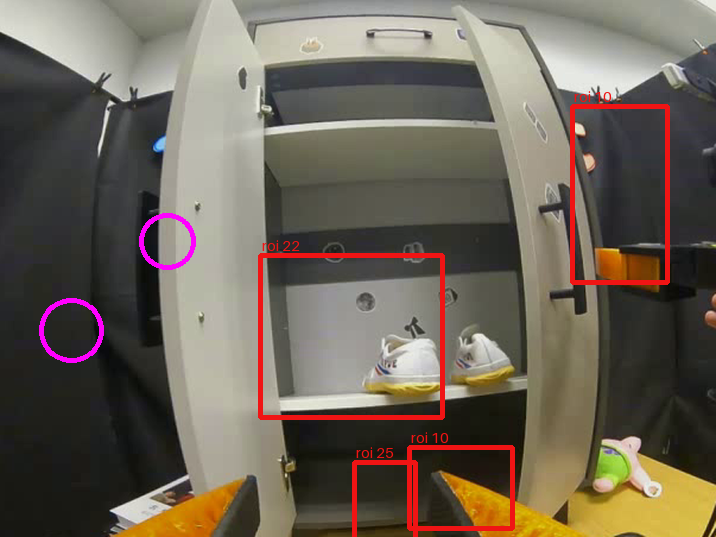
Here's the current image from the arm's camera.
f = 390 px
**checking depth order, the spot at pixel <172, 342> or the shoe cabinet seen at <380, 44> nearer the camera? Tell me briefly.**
The spot at pixel <172, 342>, by the look of it.

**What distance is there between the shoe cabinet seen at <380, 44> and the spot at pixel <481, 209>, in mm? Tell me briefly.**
439 mm or so.

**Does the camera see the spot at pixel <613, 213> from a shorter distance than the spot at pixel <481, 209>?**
No.

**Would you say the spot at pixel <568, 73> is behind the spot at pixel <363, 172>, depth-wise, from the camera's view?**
Yes.

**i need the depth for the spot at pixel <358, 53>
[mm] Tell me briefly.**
About 542 mm from the camera.

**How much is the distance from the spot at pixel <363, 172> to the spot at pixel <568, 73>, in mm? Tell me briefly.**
Roughly 973 mm in a straight line.

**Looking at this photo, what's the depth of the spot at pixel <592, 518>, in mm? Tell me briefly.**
Looks like 460 mm.

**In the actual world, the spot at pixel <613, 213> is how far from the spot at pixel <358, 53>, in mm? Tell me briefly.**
Best guess: 899 mm.

